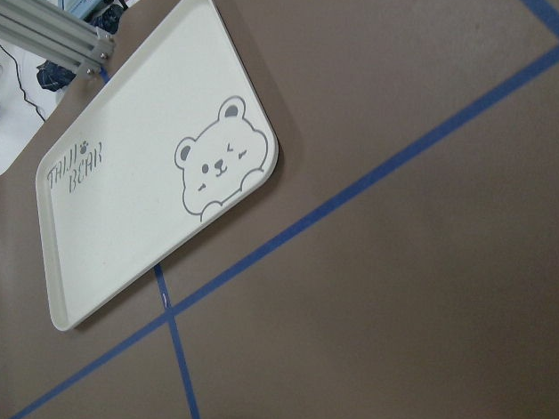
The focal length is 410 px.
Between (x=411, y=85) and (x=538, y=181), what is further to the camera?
(x=411, y=85)

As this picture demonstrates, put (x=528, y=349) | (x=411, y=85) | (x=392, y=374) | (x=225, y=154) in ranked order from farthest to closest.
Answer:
1. (x=225, y=154)
2. (x=411, y=85)
3. (x=392, y=374)
4. (x=528, y=349)

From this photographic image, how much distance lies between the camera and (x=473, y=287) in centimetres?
25.7

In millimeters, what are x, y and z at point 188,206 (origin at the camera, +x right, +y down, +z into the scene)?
(-93, -3, 417)

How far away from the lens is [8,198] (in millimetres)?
675

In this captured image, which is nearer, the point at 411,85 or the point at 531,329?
the point at 531,329

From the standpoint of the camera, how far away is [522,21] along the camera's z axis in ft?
0.878

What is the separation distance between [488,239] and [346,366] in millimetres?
130

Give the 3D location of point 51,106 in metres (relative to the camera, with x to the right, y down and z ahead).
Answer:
(-0.497, -0.225, 0.893)

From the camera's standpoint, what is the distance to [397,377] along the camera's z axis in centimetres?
27.3

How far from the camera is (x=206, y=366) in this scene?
1.214 ft

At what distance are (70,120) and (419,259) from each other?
53.6 cm

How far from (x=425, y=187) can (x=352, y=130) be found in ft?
0.251

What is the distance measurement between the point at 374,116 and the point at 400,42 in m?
0.060

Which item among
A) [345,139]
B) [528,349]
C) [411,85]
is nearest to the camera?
[528,349]

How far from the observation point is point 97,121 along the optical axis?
0.552 m

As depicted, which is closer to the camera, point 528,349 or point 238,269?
point 528,349

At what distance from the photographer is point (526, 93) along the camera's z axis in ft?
0.850

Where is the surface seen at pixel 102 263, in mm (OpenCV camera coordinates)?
(-209, 64, 486)

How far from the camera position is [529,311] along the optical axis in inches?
9.37

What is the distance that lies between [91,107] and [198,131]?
21.5 centimetres

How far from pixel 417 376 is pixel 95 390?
36.2 cm

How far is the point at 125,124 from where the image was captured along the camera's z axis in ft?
1.679
